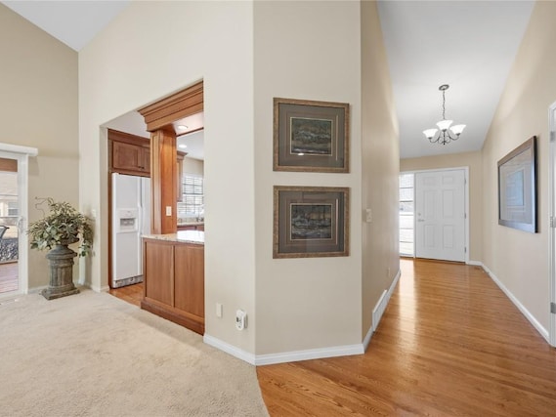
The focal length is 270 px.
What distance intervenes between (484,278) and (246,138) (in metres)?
4.90

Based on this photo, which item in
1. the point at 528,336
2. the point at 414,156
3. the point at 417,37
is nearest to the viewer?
the point at 528,336

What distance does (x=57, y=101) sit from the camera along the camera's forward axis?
13.0ft

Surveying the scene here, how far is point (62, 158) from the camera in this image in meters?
4.00

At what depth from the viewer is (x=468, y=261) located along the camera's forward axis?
5915 mm

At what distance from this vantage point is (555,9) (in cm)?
245

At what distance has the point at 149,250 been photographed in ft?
10.2

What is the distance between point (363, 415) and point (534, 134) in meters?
3.17

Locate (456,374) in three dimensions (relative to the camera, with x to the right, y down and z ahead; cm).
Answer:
(128, 120, 200)

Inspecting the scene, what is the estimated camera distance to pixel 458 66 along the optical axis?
3.68m

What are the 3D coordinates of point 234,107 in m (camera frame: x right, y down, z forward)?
(-0.37, -0.83, 2.19)

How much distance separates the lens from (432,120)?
16.5 ft

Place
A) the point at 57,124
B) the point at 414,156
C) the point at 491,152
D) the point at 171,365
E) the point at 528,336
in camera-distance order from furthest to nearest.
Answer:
the point at 414,156 → the point at 491,152 → the point at 57,124 → the point at 528,336 → the point at 171,365

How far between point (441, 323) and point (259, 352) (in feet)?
6.58

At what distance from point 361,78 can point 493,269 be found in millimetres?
4347

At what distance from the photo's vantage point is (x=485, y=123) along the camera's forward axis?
494cm

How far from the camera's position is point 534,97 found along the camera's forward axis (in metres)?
2.93

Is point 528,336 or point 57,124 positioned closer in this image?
point 528,336

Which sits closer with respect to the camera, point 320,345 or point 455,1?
point 320,345

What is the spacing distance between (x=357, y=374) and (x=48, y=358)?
2.42m

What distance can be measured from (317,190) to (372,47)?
1.67m

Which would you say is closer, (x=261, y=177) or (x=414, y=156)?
(x=261, y=177)

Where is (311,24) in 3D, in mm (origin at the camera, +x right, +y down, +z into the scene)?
(257, -1455, 2140)
